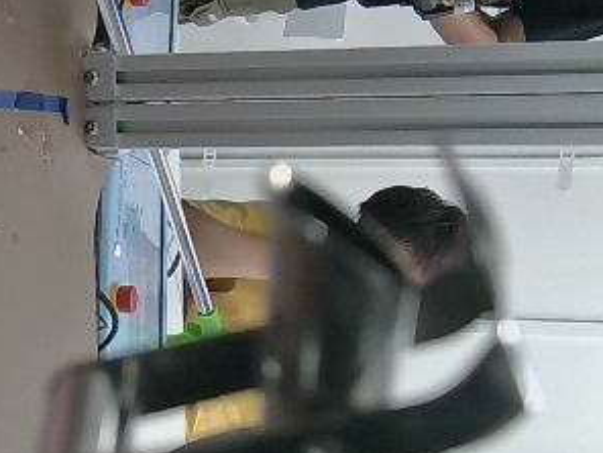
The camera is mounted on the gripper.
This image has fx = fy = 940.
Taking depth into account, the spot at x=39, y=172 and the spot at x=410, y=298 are 441 millimeters apart.
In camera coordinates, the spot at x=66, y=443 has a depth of 167 millimeters.
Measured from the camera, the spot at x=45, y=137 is 568 millimeters away.
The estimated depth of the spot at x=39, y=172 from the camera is 560 millimeters.
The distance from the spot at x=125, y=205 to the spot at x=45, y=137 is 419 millimeters.
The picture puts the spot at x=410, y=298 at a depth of 158 millimeters.
